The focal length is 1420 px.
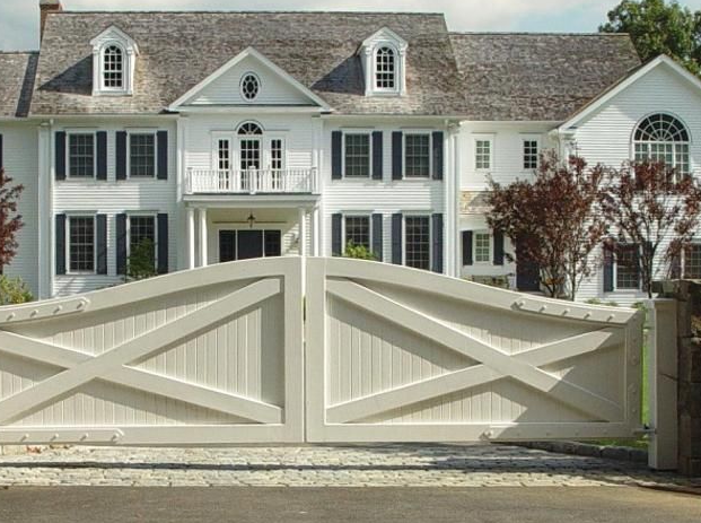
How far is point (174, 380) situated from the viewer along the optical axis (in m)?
11.5

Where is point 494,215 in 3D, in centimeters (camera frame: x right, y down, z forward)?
(414, -132, 4101)

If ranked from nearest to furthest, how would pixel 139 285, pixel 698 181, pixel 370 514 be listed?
pixel 370 514, pixel 139 285, pixel 698 181

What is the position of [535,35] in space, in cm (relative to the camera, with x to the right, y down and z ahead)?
(650, -792, 5057)

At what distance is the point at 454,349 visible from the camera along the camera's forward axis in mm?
11641

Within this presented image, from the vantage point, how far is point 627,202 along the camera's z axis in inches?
1536

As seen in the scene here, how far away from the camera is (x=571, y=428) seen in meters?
11.7

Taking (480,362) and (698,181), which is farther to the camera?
(698,181)

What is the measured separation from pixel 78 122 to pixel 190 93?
3617mm

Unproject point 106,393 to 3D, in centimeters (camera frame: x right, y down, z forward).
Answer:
(-198, 107, 1146)

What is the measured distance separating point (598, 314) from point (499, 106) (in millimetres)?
35823

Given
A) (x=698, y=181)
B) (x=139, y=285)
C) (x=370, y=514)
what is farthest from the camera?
(x=698, y=181)

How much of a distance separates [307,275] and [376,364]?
92 centimetres

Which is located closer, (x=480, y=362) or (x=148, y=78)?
(x=480, y=362)

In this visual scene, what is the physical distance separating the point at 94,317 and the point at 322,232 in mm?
32181

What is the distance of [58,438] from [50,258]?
33.0m

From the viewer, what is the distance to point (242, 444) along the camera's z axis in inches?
449

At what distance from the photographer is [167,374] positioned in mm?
11496

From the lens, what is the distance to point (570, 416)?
11.7m

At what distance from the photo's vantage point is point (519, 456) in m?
12.9

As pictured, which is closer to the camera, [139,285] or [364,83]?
[139,285]

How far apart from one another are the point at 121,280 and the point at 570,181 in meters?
13.5

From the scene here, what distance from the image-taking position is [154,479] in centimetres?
1106
